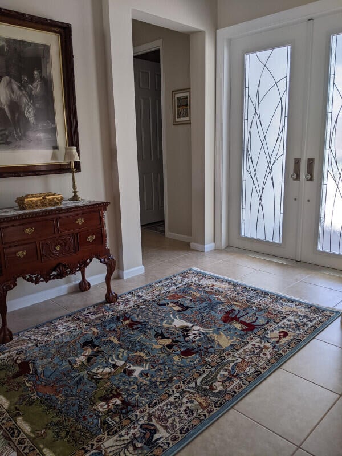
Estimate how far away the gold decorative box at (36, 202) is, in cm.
283.8
